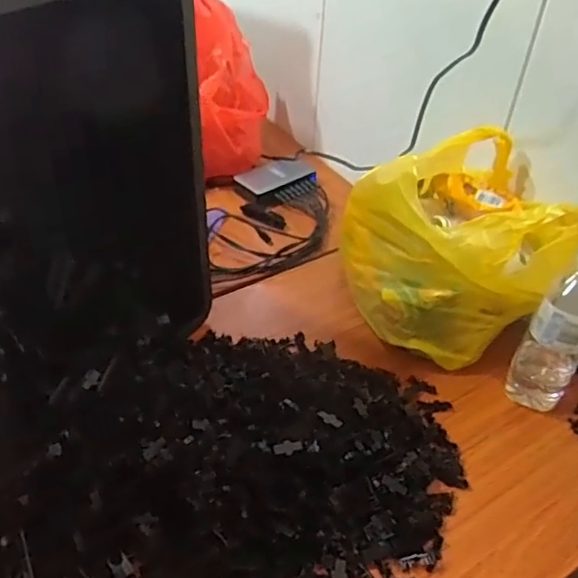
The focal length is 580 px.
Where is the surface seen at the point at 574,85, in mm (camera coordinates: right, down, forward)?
(337, -240, 689)

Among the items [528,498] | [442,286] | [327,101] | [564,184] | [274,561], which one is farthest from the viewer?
[327,101]

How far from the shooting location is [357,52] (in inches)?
36.46

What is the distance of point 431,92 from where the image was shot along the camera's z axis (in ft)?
2.277

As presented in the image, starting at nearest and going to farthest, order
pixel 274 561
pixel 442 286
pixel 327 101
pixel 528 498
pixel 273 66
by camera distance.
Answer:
pixel 274 561, pixel 528 498, pixel 442 286, pixel 327 101, pixel 273 66

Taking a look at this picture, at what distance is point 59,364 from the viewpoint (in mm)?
644

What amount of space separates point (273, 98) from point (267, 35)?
11.7cm

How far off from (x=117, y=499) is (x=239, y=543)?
117mm

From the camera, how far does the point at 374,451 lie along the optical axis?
54.6cm

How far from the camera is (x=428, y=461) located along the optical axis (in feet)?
1.937

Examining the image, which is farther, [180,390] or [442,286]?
[442,286]

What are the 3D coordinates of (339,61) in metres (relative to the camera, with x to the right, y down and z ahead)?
(0.084, -0.376, 0.985)

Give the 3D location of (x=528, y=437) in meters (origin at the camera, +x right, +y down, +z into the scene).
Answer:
(0.270, 0.167, 0.643)

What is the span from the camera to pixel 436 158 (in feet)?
2.333

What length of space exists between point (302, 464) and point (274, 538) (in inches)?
2.68

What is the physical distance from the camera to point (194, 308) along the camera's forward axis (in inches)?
28.28

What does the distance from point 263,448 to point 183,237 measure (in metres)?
0.282

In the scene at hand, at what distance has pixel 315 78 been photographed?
1074 millimetres

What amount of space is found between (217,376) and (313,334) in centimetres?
21.9

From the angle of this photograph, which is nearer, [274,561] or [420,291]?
[274,561]

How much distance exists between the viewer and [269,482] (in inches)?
20.29

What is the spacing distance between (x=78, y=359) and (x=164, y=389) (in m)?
0.112

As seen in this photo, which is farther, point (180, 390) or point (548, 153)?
point (548, 153)
